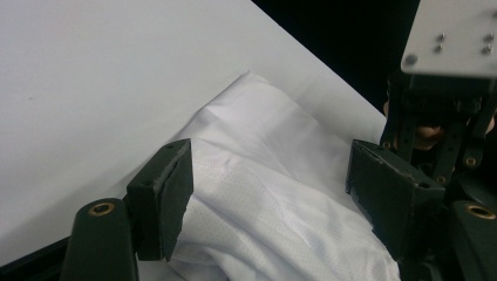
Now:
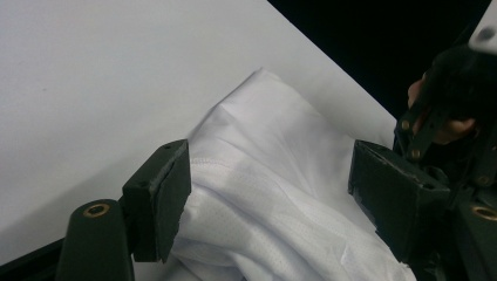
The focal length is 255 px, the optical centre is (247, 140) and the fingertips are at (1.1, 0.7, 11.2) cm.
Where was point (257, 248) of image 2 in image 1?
[244, 250]
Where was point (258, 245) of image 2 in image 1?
[245, 247]
